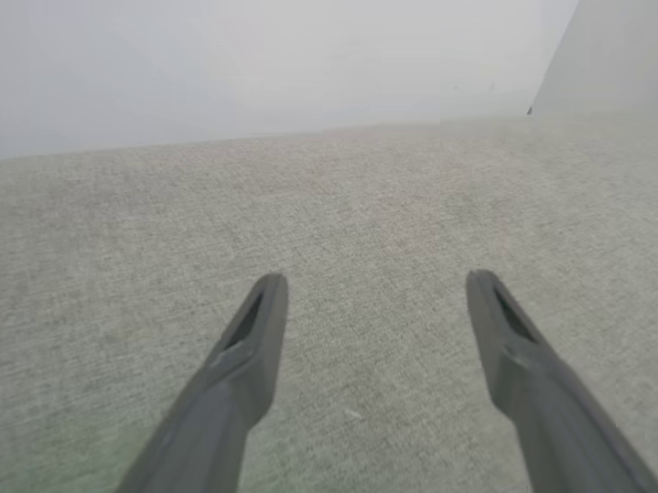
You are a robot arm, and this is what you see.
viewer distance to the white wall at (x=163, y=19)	355 mm
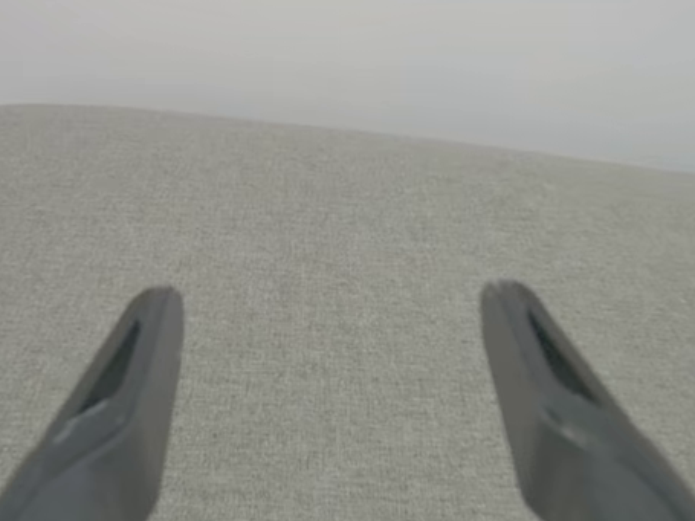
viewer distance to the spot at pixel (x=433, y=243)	400 mm
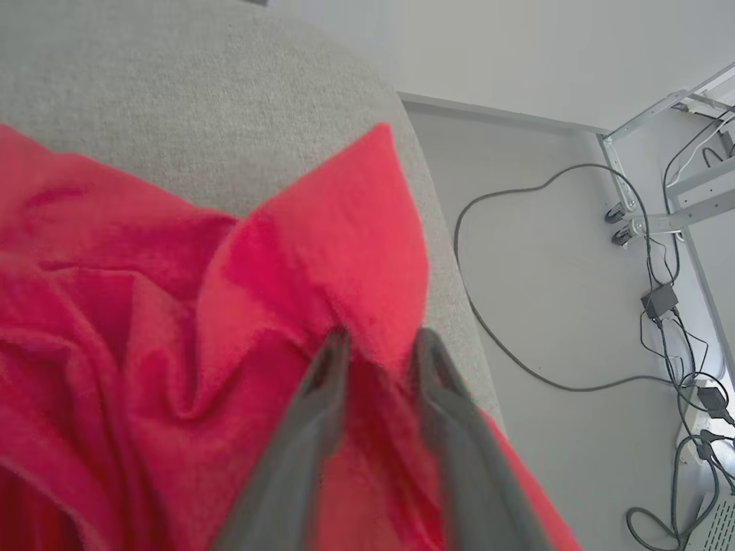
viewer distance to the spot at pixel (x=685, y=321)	962 mm
